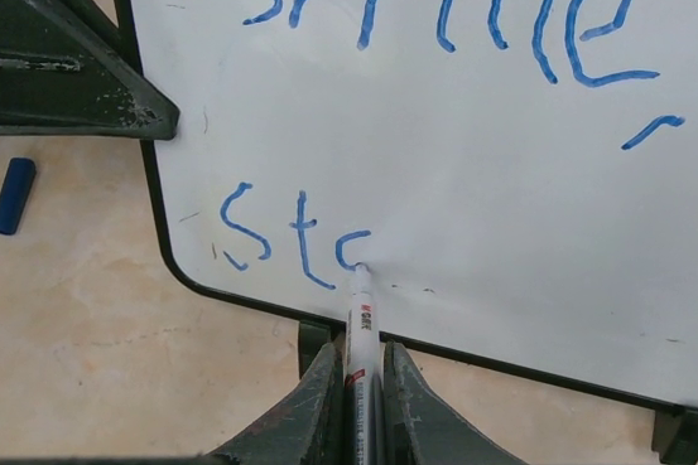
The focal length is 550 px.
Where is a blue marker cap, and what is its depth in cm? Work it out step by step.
Location: (19, 175)
Opposite edges: (2, 233), (25, 159)
Size in pixels = √((25 - 2)² + (233 - 159)²) = 77 px
Physical size ≈ 4.2 cm
Distance = focal length · physical size / size in pixels = 550 · 4.2 / 77 = 30.0 cm
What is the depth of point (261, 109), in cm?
19.6
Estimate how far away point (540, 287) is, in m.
0.211
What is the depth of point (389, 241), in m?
0.217
